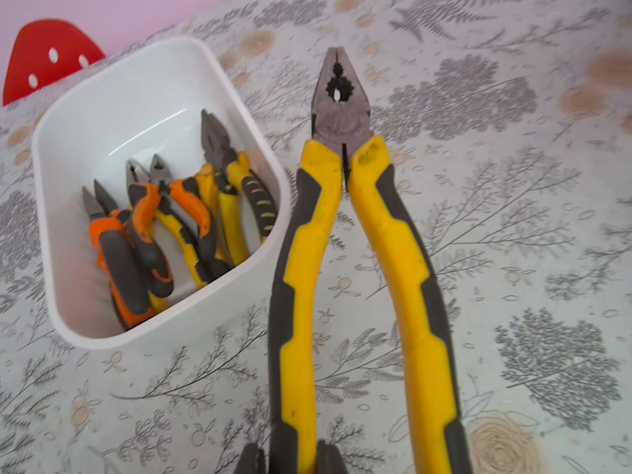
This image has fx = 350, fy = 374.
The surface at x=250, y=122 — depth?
The camera is 24 cm from the surface at x=250, y=122.

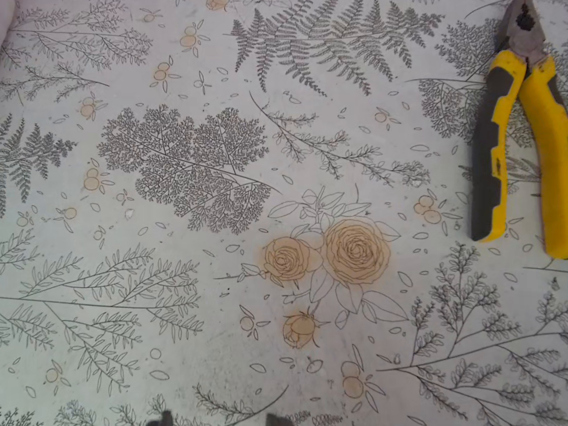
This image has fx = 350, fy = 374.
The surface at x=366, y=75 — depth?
The camera is 28 cm from the surface at x=366, y=75.

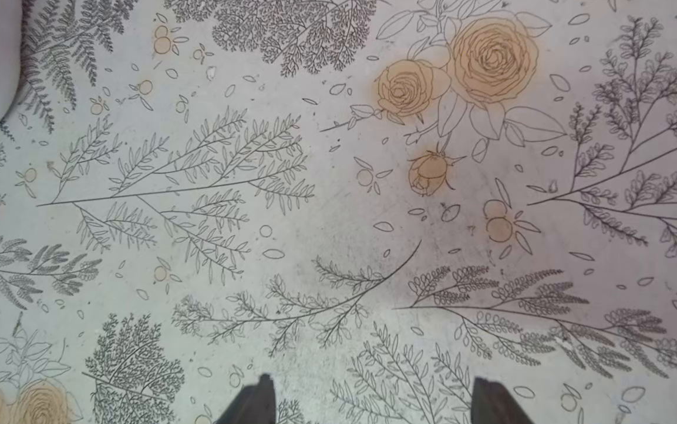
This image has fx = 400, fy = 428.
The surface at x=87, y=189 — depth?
The camera is 24 cm from the surface at x=87, y=189.

